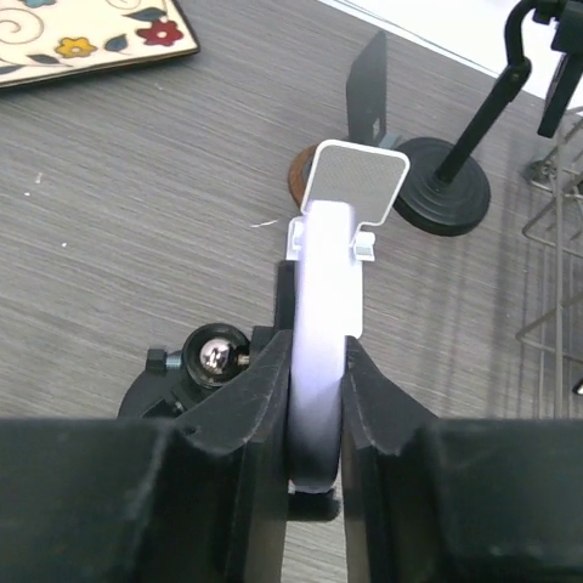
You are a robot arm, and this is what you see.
Is the lilac phone near (330,269) within a radius of 0.08 m around the gripper fingertips?
Options: No | Yes
Yes
